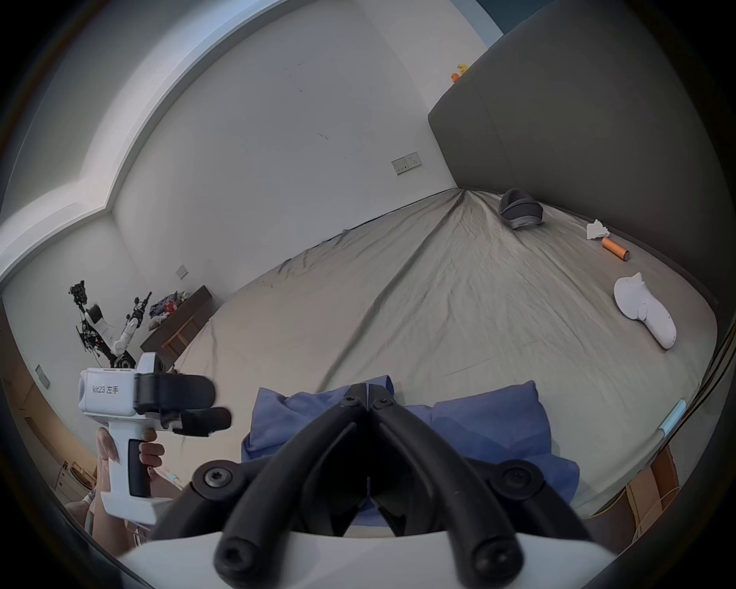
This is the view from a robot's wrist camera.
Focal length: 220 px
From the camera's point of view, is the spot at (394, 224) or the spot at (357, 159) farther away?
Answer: The spot at (357, 159).
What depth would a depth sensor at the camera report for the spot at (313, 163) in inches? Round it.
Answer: 48 inches.
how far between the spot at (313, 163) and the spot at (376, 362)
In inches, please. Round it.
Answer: 53 inches.
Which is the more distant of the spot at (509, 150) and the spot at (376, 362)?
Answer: The spot at (509, 150).
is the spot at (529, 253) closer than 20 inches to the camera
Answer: Yes.
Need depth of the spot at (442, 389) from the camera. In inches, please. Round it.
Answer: 10 inches.
